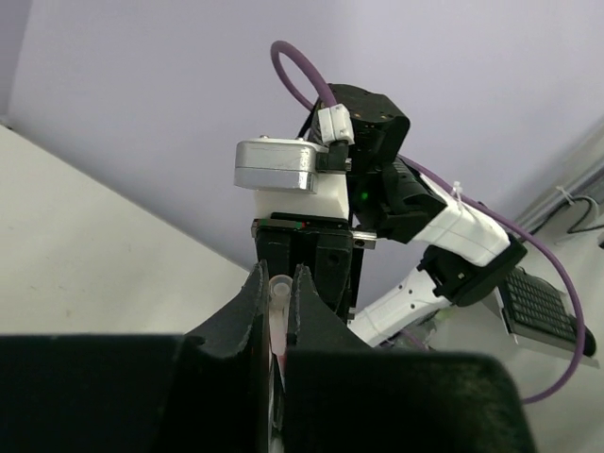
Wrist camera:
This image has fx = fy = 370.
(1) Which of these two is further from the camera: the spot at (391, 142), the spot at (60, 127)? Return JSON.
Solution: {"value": "spot at (60, 127)"}
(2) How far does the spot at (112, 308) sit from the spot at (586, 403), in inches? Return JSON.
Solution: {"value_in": 40.6}
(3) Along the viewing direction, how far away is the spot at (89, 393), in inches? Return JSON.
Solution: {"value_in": 1.3}
